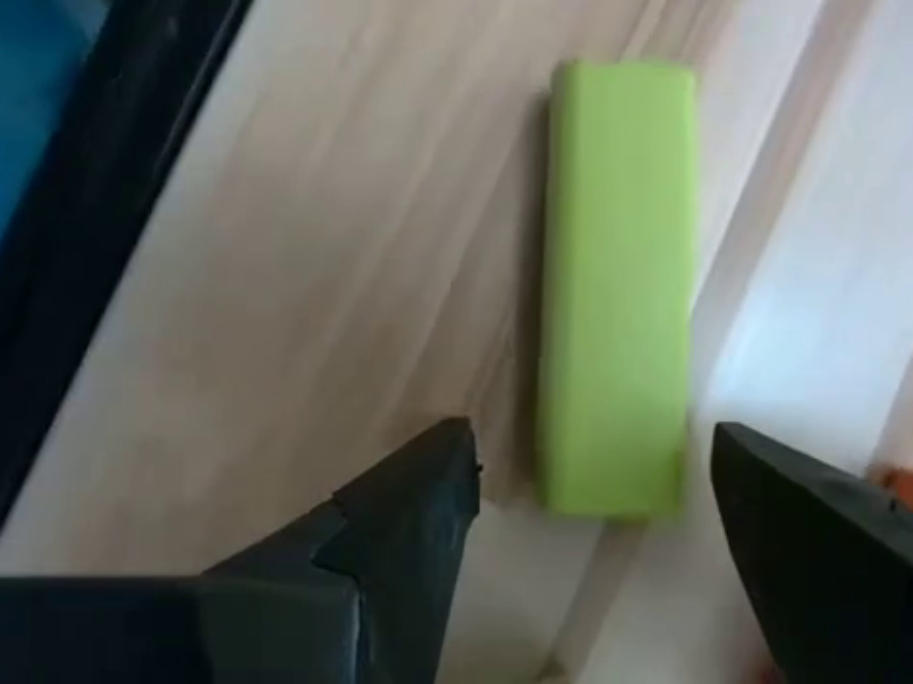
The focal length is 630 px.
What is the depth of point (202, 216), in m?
0.111
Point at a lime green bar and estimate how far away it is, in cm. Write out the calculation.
Position in the image: (618, 259)
Edges: (609, 516), (628, 65)
Apparent size = sqrt((628 - 609)**2 + (516 - 65)**2) = 451 px
Real size ~ 7.4 cm
Distance = focal length * real size / apparent size = 630 * 7.4 / 451 = 10.3 cm
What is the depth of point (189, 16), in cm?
11.1
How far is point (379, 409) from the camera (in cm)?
11.3
